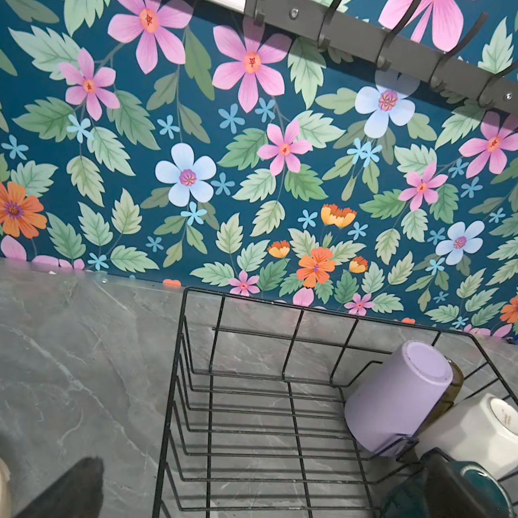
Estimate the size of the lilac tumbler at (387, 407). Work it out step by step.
True span ≈ 14.5 cm
Endpoints: (360, 443), (433, 347)
Apparent span = √((433 − 360)² + (443 − 347)²) = 121 px
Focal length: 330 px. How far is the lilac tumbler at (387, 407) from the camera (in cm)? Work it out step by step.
Depth = focal length × true span / apparent span = 330 × 14.5 / 121 = 39.5 cm
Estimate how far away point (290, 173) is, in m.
0.501
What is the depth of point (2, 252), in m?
0.532
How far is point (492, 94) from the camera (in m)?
0.415
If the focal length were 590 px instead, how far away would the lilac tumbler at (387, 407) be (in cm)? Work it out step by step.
Depth = focal length × true span / apparent span = 590 × 14.5 / 121 = 70.7 cm
